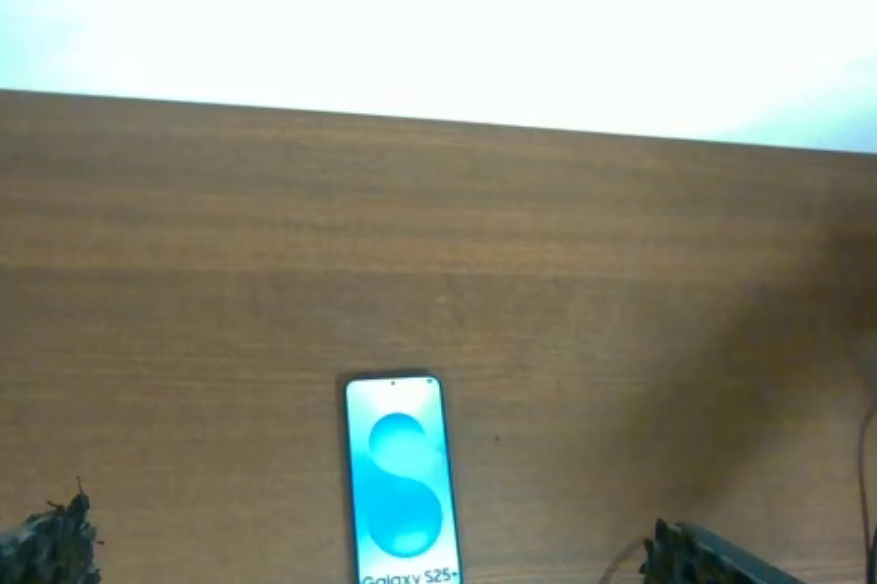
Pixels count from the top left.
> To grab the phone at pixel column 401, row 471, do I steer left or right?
right
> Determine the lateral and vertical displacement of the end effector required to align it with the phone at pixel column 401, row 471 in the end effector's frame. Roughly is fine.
right by 0.01 m, then down by 0.21 m
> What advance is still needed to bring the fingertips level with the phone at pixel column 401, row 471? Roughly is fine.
0.29 m
